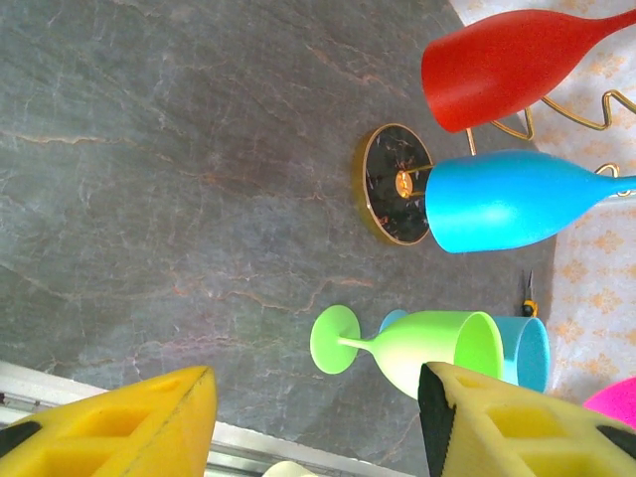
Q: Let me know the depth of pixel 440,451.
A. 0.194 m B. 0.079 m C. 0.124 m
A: B
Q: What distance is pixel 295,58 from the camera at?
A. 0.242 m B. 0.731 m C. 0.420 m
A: C
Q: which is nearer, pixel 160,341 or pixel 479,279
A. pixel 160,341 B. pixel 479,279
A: A
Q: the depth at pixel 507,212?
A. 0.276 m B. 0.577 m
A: A
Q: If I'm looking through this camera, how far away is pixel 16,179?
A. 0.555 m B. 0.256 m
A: B
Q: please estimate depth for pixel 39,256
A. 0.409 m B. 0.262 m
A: B
